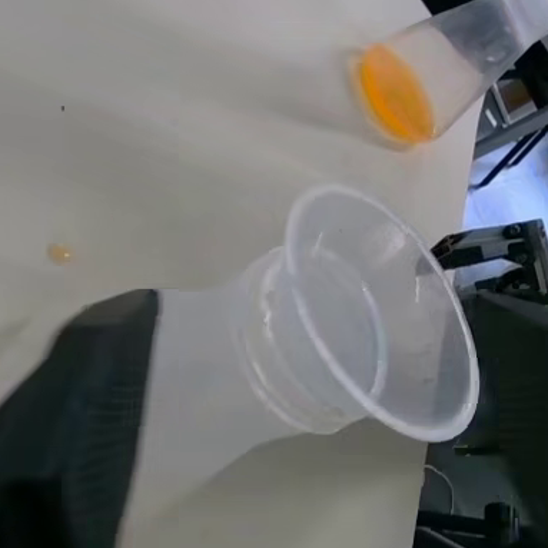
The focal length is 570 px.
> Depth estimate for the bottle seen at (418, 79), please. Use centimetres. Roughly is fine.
About 42 cm from the camera.
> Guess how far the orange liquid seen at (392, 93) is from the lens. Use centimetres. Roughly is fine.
43 cm.
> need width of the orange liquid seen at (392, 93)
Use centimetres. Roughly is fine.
Close to 4 cm.
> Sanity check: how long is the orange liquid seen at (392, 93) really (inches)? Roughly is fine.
3 in or so.
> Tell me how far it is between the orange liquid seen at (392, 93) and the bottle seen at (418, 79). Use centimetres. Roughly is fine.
It's about 2 cm.
